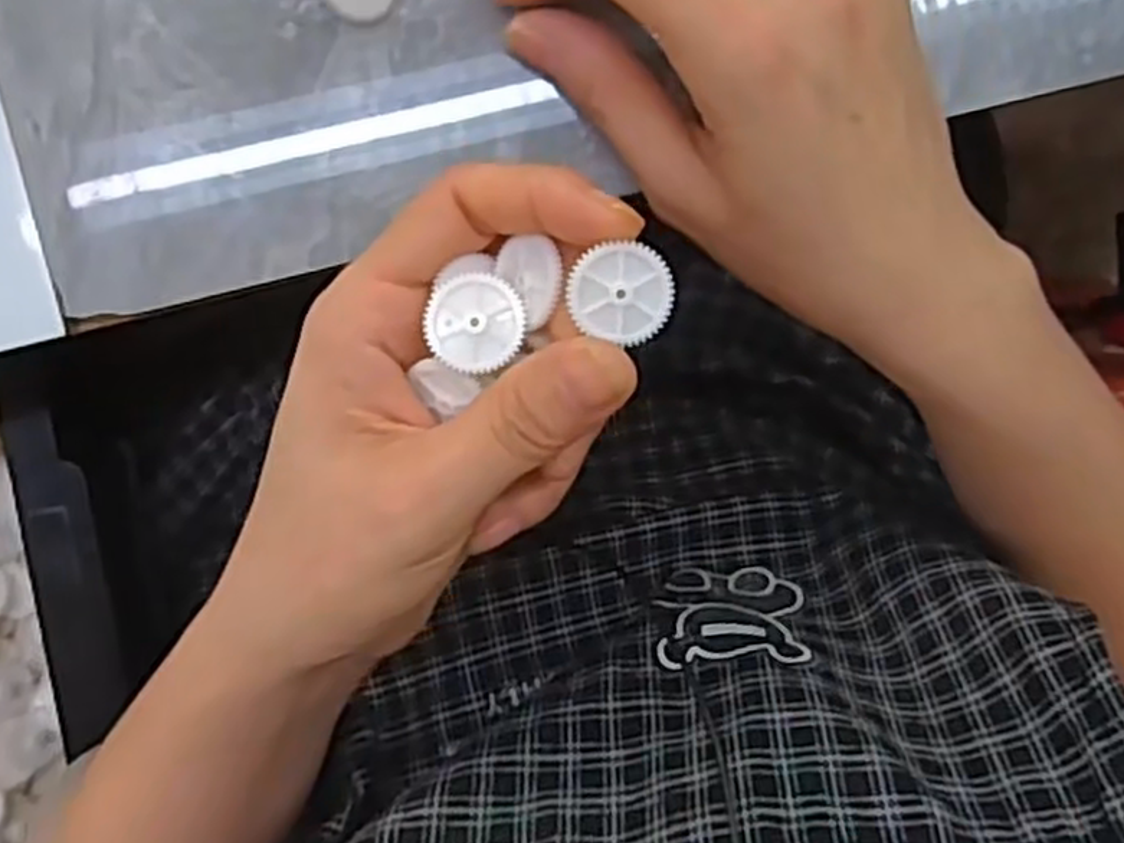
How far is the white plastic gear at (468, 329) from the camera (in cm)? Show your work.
Edge pixels: (474, 269), (474, 377)
Actual span ≈ 2.4 cm
Span in the image = 377 − 269 = 108 px
Focal length ≈ 1020 px
Distance = focal length × actual span / span in the image = 1020 × 2.4 / 108 = 22.7 cm
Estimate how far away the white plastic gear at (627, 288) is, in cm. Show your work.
Edge pixels: (564, 294), (675, 294)
Actual span ≈ 2.3 cm
Span in the image = 675 − 564 = 111 px
Distance = focal length × actual span / span in the image = 1020 × 2.3 / 111 = 21.1 cm
